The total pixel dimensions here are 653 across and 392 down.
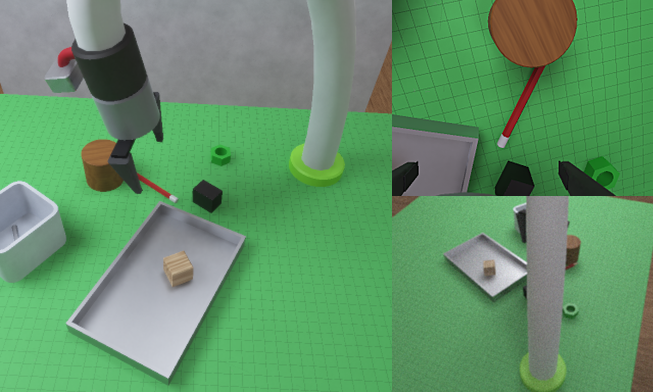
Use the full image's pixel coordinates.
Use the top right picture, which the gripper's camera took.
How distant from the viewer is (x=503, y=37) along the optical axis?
0.467 feet

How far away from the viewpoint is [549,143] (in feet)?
0.819

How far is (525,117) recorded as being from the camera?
0.232m

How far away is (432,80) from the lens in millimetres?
201

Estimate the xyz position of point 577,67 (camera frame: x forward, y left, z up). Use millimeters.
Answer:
(223, -56, 32)

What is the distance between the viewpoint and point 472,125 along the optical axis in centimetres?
22.4

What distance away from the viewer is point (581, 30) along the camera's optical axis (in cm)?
21.1

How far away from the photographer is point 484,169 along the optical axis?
24.6 centimetres

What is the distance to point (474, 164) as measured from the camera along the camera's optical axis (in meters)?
0.241

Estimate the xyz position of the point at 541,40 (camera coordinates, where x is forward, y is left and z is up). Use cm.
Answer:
(14.8, -1.3, 4.0)

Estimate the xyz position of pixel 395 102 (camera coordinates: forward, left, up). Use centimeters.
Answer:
(20.2, 12.2, -0.5)

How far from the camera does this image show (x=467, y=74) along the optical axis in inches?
8.06
